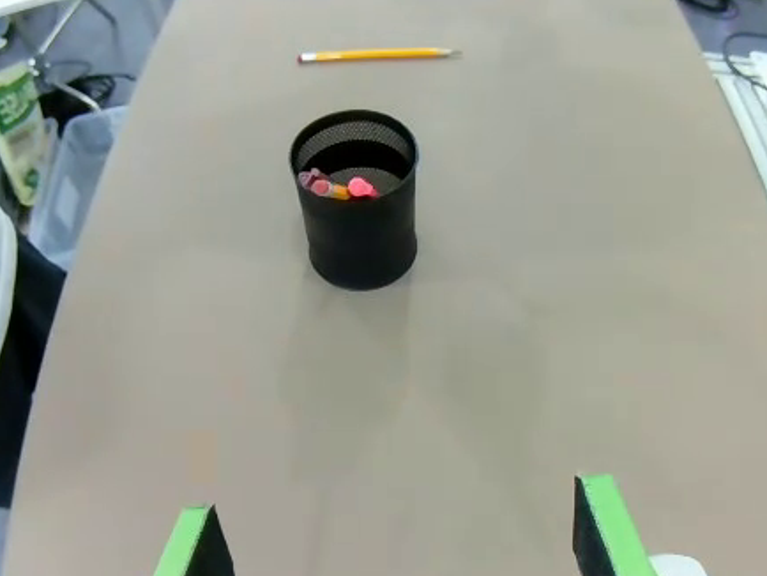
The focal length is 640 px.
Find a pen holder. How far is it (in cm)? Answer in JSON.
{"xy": [361, 237], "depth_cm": 40.8}
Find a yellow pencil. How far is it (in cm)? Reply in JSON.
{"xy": [370, 52], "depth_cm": 58.7}
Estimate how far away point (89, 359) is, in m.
0.443
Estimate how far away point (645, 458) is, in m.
0.395
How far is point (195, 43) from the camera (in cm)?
62.0
